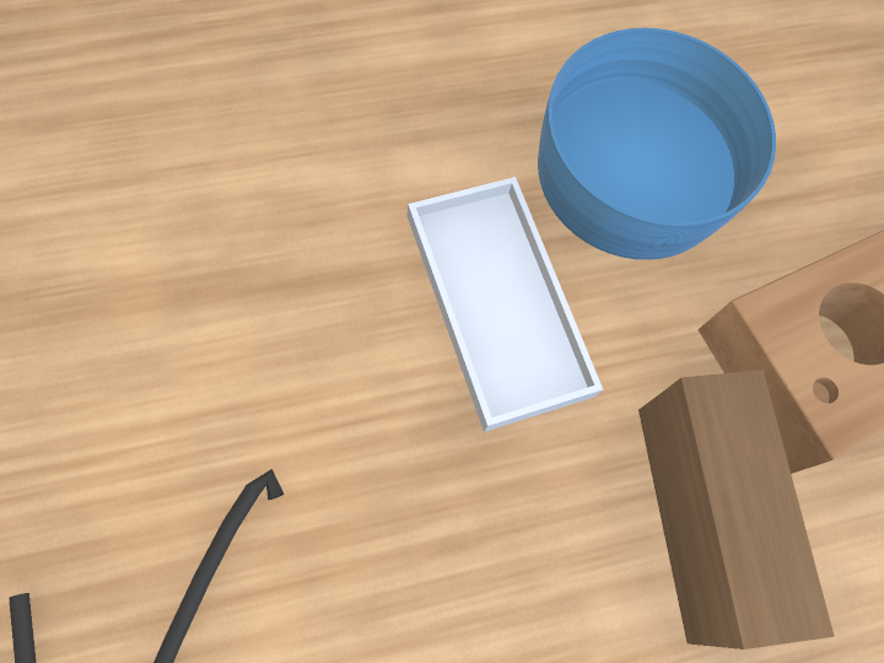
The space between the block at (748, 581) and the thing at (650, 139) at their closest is 6.0 centimetres.
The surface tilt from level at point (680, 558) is 90°.
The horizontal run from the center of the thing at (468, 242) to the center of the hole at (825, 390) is 12.1 centimetres.
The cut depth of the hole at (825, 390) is 0.6 centimetres.
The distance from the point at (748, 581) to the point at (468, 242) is 16.3 centimetres.
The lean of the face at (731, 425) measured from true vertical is 90°.
